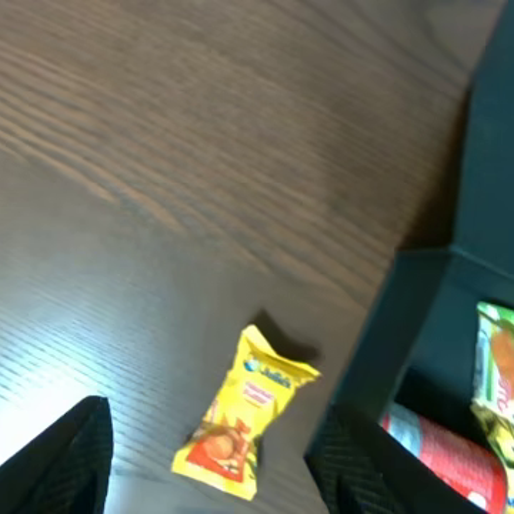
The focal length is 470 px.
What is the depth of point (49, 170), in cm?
36.3
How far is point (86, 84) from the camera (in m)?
0.366
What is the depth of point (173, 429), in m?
0.363
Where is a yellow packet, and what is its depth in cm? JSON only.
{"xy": [216, 459], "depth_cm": 33.6}
